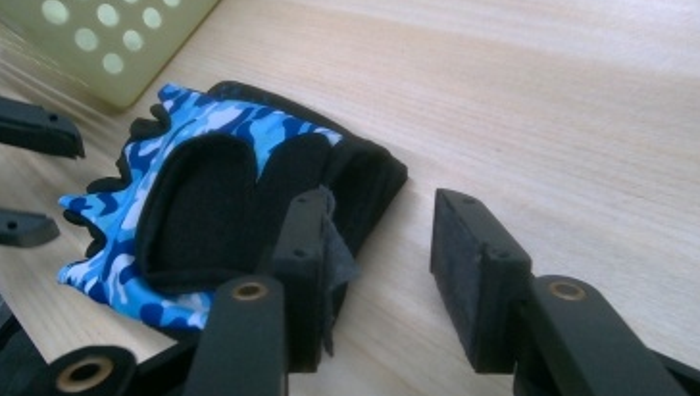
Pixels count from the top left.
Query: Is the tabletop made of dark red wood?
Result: No, it's a light wood colour.
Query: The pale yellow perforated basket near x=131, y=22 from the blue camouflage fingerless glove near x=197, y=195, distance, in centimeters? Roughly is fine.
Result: Around 12 centimetres
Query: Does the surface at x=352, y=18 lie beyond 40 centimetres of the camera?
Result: No
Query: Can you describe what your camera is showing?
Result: Black gripper jaws are over a light tabletop where a patterned glove lies near the corner of a container with round holes.
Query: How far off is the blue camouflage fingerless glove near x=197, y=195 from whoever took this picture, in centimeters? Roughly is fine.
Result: Around 13 centimetres
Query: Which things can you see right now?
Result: I can see a glove, part of a basket, a table and some black gripper fingers.
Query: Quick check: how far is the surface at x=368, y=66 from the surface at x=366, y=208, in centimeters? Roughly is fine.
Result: Around 8 centimetres
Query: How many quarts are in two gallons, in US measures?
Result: Eight quarts.
